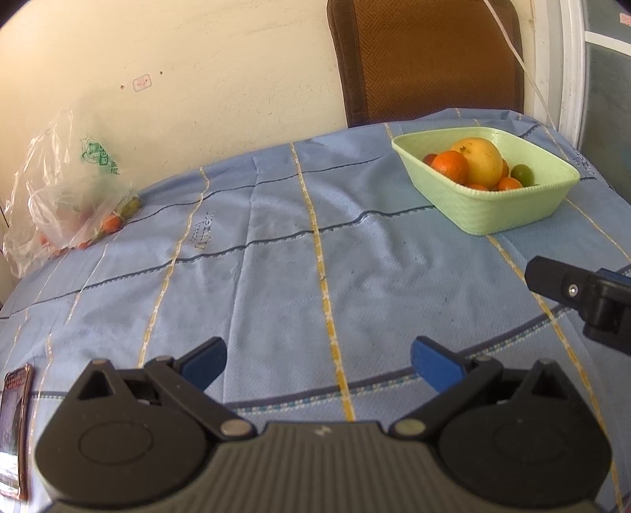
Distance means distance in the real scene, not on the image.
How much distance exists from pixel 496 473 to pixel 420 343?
86mm

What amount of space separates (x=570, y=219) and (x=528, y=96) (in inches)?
15.98

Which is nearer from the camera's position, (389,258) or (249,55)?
(389,258)

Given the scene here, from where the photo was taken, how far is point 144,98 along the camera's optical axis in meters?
0.365

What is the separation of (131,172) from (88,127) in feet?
0.436

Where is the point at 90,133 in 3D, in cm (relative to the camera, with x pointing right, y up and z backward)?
(-42.3, 25.1, -36.3)

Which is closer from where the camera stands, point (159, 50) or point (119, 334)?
point (119, 334)

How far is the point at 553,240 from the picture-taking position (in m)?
0.218

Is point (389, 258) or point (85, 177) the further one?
point (85, 177)

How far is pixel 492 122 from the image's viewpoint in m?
0.404

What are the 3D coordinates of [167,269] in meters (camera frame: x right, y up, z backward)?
(-0.165, 0.002, -0.282)

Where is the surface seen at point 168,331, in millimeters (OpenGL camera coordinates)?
(-130, -50, -220)

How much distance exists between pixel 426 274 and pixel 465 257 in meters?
0.041

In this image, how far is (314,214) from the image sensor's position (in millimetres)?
310

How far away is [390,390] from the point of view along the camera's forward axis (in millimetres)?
159

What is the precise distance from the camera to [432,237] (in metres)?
0.248

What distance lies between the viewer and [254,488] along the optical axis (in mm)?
41

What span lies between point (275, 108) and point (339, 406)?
0.449 m

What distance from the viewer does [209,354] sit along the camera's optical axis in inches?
4.49

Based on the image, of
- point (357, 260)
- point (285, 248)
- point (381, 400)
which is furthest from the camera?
point (285, 248)

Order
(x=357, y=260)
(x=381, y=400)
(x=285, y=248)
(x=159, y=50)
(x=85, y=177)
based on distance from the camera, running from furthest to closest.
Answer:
(x=85, y=177)
(x=159, y=50)
(x=285, y=248)
(x=357, y=260)
(x=381, y=400)

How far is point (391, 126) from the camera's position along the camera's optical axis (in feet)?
1.375

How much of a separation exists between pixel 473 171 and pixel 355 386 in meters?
0.224
